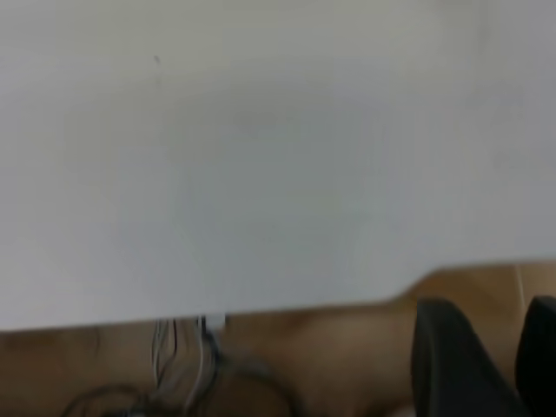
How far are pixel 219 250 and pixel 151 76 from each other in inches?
6.96

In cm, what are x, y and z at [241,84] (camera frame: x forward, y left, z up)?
(49.0, 3.9, 12.0)

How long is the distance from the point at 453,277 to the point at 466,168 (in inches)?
3.76

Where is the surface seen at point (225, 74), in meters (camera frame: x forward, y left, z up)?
(0.493, 0.054, 0.130)

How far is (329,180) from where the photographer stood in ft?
1.54

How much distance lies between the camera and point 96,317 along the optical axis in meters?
0.45

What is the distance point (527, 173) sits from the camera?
460 millimetres

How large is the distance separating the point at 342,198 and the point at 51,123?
0.27m

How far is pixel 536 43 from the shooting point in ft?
1.58

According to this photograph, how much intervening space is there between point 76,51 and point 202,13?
0.408 ft

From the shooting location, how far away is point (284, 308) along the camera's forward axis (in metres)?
0.45

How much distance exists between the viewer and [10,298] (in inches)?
18.19

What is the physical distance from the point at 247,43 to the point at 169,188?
0.15 meters

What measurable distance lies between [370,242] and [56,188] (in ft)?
0.93

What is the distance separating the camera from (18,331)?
470 millimetres

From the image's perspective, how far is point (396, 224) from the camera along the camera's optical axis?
457 mm

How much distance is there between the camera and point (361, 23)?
1.622 feet

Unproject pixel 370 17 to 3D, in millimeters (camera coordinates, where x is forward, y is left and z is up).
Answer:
(495, -80, 182)
